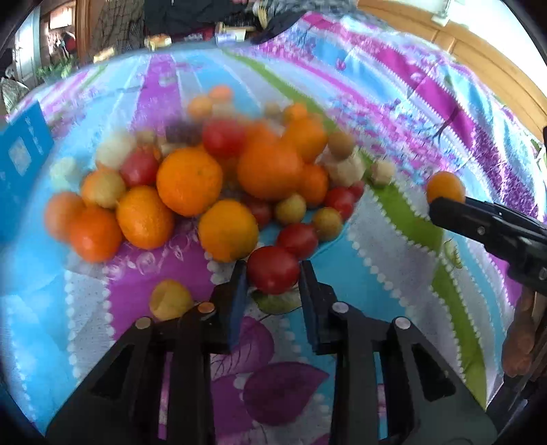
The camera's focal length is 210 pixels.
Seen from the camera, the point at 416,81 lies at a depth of 36.6 centimetres.
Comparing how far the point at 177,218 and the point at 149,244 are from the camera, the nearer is the point at 149,244.
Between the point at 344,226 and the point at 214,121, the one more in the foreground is the point at 214,121.
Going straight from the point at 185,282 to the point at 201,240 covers 3.0 centimetres.
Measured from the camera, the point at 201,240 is 12.0 centimetres away.
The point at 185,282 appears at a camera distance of 12.0 centimetres.
